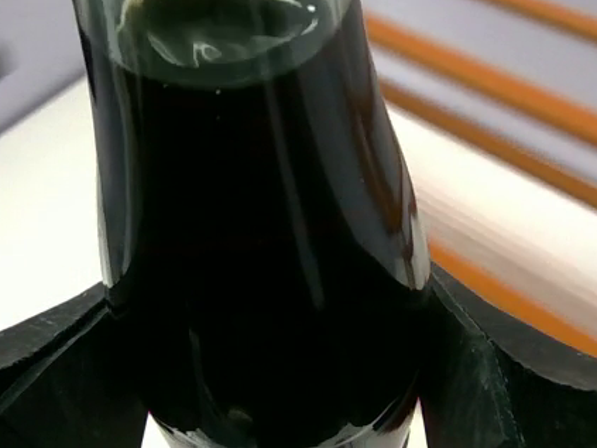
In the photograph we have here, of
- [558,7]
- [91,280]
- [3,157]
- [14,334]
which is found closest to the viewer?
[14,334]

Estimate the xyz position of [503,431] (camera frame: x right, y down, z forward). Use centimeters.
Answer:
(2.6, 2.7, 7.2)

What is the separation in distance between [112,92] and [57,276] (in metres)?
0.58

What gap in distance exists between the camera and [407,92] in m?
0.51

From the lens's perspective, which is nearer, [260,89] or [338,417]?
[260,89]

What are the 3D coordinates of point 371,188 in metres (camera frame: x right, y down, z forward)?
(0.012, -0.006, 0.093)

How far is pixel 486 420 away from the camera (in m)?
0.08

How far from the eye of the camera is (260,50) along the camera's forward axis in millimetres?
71

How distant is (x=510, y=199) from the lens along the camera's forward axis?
1.626ft

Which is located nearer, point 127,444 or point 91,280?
point 127,444

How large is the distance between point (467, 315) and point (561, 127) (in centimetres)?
24.6

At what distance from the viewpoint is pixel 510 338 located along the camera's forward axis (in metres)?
0.09

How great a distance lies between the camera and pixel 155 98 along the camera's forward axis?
72 millimetres

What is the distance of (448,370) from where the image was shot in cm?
10.2

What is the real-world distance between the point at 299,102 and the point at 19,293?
60.1cm

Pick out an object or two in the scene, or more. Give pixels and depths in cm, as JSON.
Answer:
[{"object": "tall dark cola bottle", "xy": [260, 284], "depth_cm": 8.5}]

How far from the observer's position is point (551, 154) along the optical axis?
0.46m

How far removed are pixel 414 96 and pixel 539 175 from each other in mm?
132
